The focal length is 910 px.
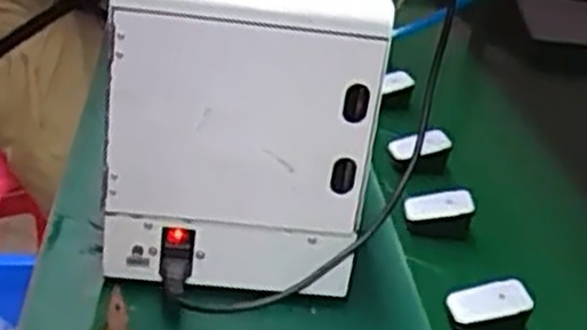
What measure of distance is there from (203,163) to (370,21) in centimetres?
17.7

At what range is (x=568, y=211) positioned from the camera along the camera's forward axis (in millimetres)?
1778

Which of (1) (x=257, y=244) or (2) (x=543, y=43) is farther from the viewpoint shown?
(2) (x=543, y=43)

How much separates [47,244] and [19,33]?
667mm

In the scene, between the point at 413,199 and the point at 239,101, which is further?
the point at 413,199

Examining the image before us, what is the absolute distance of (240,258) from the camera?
2.520 ft

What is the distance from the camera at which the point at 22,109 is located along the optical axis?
1431mm

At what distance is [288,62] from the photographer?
2.249 feet

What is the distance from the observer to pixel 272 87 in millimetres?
699

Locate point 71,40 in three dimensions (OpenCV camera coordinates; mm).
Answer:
(-344, -193, 1400)

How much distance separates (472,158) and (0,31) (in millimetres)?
979

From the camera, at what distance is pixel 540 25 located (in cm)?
168.5

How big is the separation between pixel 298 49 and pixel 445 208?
332 millimetres

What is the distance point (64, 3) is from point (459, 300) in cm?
86.2

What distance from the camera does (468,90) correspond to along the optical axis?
73.62 inches

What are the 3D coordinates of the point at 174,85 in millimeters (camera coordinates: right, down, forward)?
(-93, -62, 702)

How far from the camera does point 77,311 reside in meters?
0.754

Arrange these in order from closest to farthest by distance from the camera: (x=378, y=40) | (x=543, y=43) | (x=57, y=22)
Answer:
(x=378, y=40), (x=57, y=22), (x=543, y=43)

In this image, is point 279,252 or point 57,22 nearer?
point 279,252

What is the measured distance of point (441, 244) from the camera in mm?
943

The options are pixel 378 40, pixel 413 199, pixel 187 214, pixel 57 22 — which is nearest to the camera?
pixel 378 40

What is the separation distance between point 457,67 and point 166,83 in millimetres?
1257

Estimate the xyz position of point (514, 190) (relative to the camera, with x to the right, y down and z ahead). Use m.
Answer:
(0.451, 0.051, 1.849)
